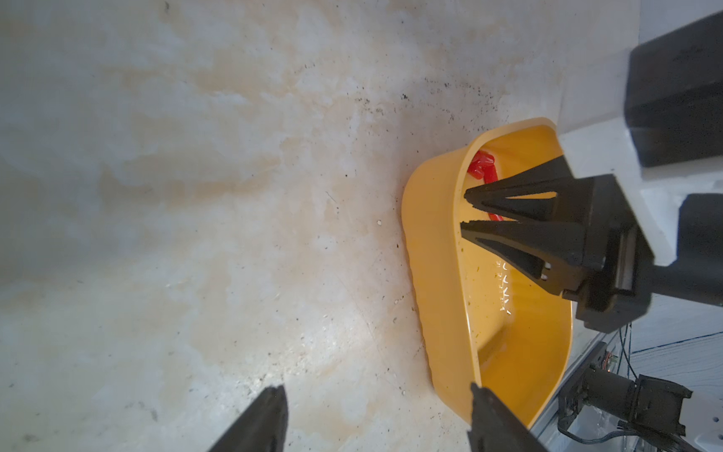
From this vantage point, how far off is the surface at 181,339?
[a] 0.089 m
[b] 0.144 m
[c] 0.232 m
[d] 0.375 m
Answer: b
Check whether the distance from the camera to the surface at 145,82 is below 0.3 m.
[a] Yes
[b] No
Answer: a
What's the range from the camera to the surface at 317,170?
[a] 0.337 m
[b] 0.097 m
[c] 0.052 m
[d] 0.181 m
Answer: d
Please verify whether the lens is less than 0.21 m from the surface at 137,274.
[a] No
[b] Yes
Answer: b
